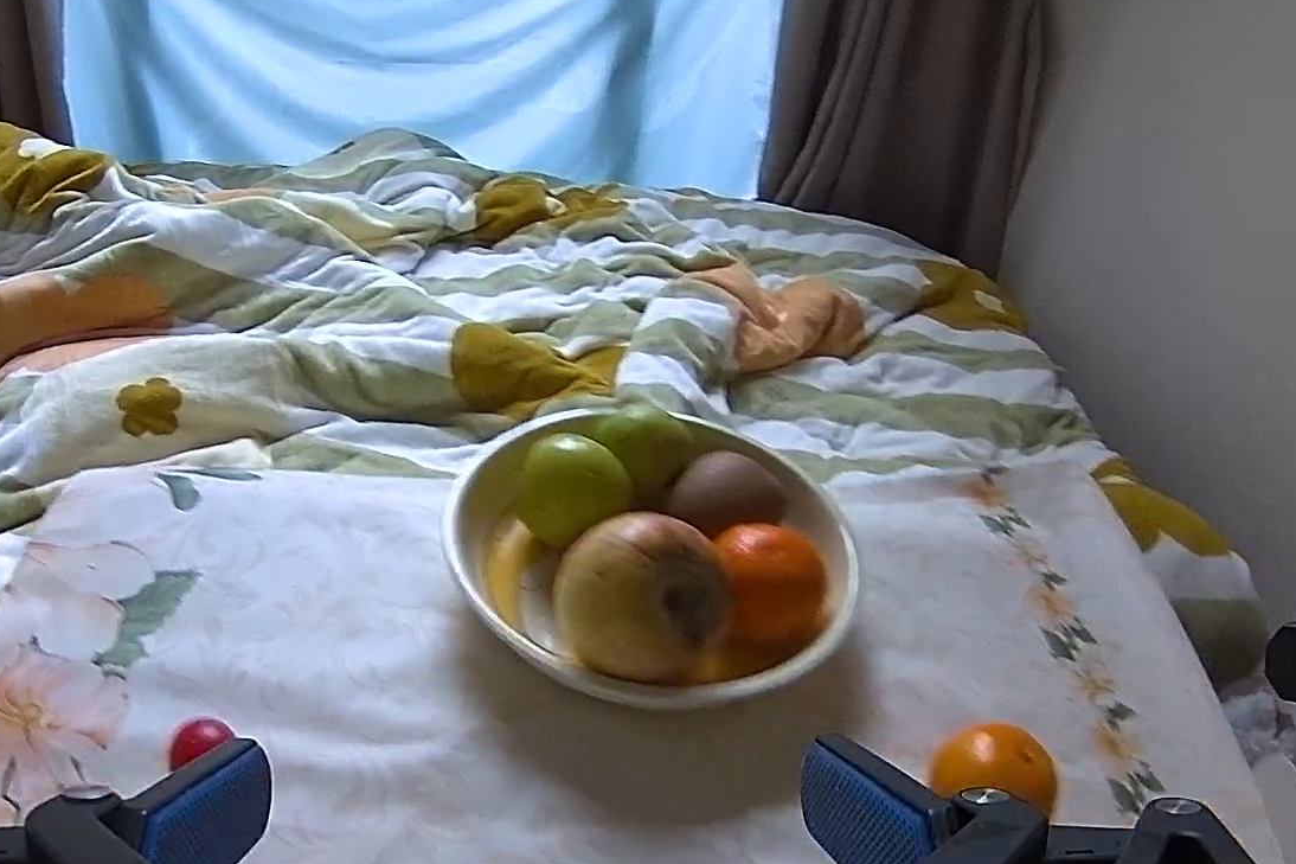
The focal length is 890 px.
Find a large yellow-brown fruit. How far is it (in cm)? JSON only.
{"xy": [639, 597], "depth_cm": 32.8}
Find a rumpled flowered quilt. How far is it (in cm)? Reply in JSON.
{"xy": [181, 311], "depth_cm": 89.0}
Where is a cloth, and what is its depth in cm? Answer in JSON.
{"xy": [321, 621], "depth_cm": 38.9}
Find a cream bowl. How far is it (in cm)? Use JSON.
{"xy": [821, 621], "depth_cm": 37.7}
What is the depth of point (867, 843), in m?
0.11
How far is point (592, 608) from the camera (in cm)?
33.3
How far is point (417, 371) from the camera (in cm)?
81.3
